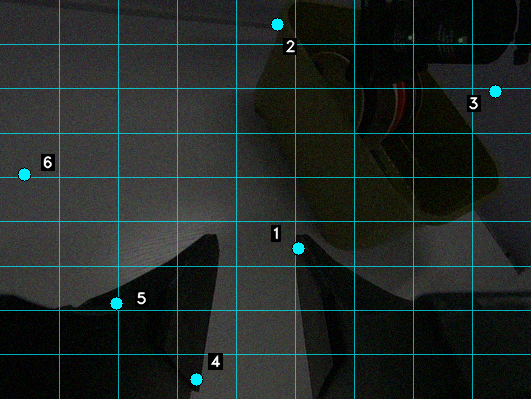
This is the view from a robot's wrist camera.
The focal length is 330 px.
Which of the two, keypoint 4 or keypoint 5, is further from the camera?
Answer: Keypoint 4.
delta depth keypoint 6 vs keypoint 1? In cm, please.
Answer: 22.8 cm.
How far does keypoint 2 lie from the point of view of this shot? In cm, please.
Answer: 73.9 cm.
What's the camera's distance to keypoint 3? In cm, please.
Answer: 69.2 cm.
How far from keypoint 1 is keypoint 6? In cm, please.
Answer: 36.7 cm.
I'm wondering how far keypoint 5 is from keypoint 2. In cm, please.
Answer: 79.9 cm.
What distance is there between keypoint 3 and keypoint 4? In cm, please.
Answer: 83.6 cm.
